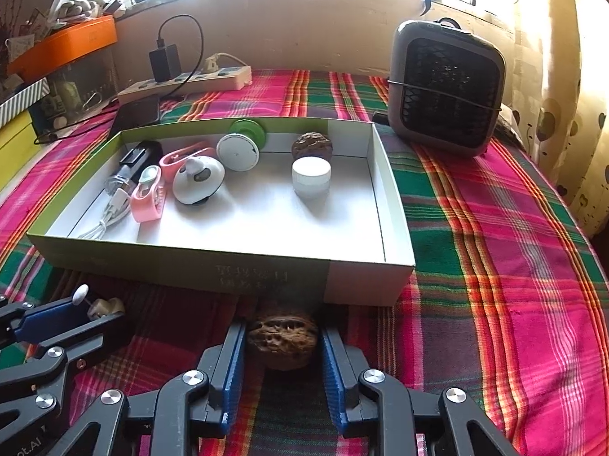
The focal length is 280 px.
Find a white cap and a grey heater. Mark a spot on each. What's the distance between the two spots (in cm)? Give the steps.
White cap: pixel (310, 171), depth ≈ 17.7 cm
Grey heater: pixel (447, 76), depth ≈ 17.7 cm
Offset across the image ≈ 16.9 cm
Depth offset = 17.7 − 17.7 = 0.0 cm
Distance = √(offset across the image² + depth offset²) = √(16.9² + 0.0²) = 16.9 cm
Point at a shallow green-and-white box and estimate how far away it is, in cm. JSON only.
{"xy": [342, 248], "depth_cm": 15.9}
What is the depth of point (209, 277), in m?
0.130
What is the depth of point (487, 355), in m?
0.109
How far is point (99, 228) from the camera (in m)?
0.175
